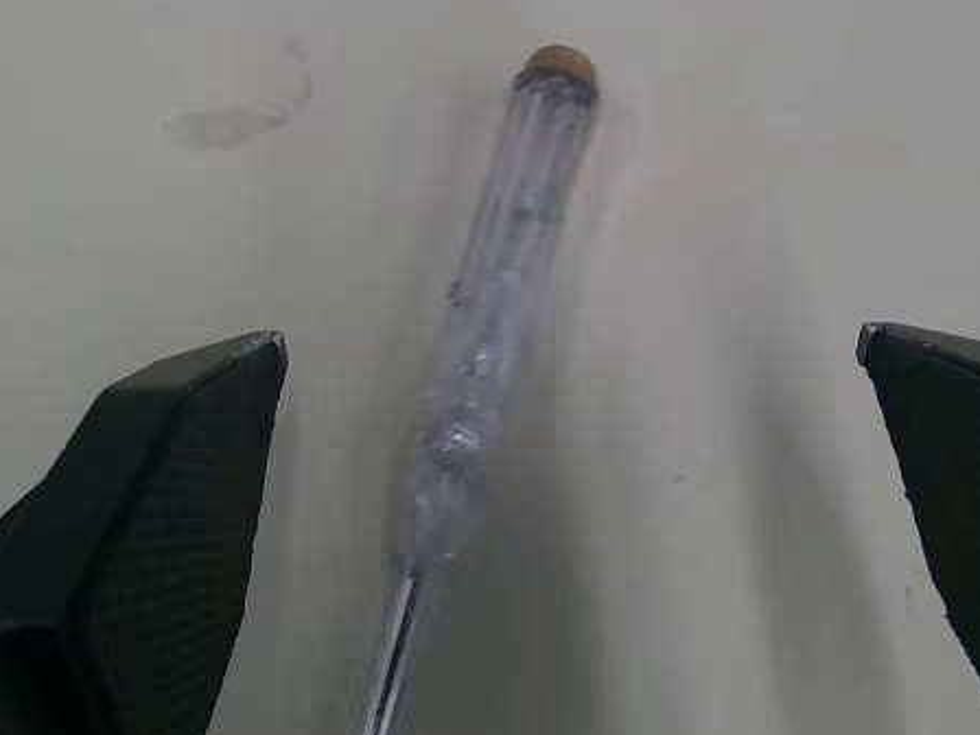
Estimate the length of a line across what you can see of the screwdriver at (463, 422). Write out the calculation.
True span ~ 1.2 cm
Opposite edges: (422, 410), (499, 434)
Span in the image = sqrt((499 - 422)**2 + (434 - 410)**2) = 81 px
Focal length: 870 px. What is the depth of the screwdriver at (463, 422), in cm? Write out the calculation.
Depth = focal length * true span / span in the image = 870 * 1.2 / 81 = 12.9 cm
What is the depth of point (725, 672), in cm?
11.0
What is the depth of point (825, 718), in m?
0.108
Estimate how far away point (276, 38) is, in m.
0.151
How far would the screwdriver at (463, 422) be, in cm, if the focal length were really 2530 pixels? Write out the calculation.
Depth = focal length * true span / span in the image = 2530 * 1.2 / 81 = 37.5 cm
